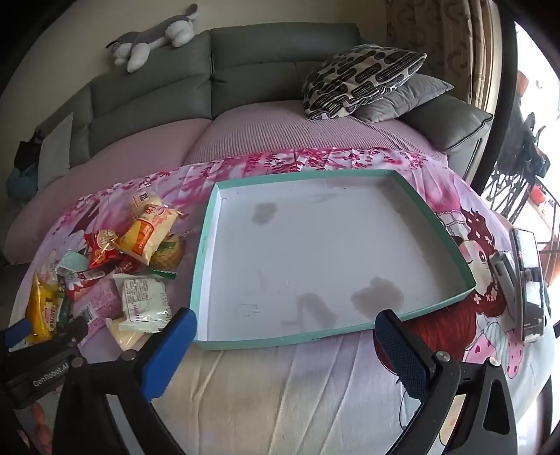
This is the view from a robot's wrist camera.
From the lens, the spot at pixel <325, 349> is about eighteen centimetres away.
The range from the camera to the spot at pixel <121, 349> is sixteen centimetres.
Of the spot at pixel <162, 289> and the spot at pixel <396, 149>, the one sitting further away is the spot at pixel <396, 149>.
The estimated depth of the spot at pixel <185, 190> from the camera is thirty-five centimetres.
